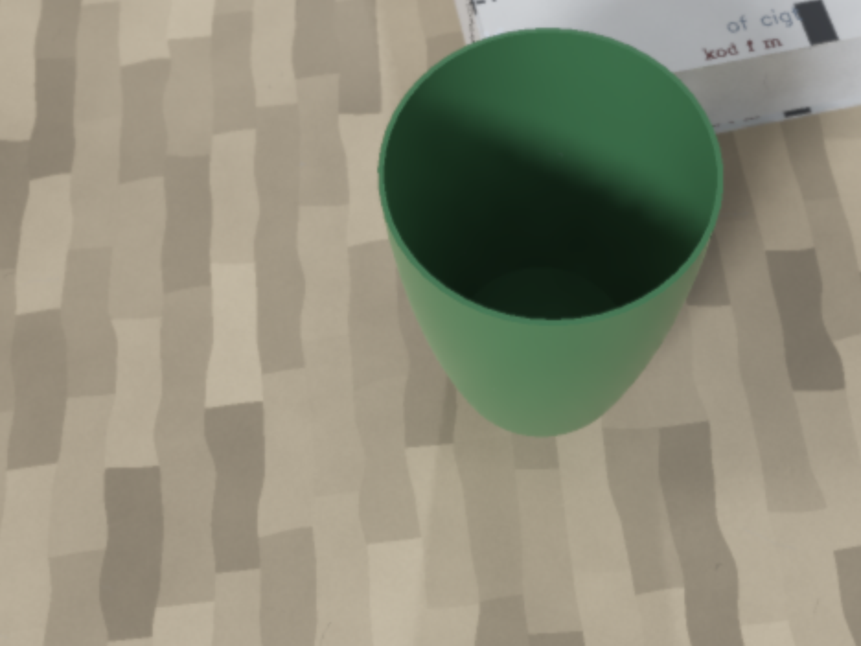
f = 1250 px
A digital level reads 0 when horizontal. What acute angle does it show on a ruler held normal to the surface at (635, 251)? approximately 9°
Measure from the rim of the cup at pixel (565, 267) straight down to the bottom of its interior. approximately 8 centimeters
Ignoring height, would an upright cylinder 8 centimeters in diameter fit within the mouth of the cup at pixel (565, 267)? nope
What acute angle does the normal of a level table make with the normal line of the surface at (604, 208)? approximately 82°
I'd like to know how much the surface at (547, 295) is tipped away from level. approximately 0°
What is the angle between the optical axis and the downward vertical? approximately 24°
